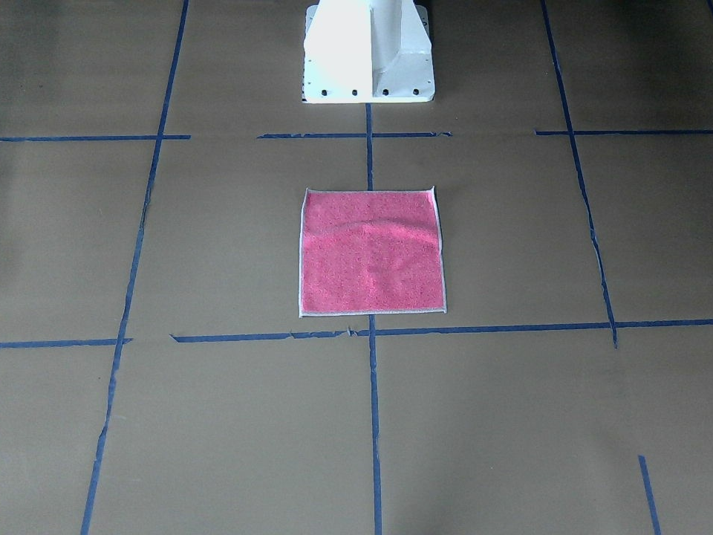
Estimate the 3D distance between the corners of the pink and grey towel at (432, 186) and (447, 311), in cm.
24.3
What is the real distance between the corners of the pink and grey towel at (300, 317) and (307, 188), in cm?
24.7
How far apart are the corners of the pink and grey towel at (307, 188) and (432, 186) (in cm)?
23.0
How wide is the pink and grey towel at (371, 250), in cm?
24.5
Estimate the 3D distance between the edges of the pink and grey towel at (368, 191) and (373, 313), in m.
0.233
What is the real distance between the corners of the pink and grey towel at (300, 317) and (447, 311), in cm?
24.3
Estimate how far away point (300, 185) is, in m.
0.942
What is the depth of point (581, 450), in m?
0.774
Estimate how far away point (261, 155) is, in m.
0.963
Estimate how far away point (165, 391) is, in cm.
78.4
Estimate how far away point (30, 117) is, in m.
0.977
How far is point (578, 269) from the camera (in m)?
0.897
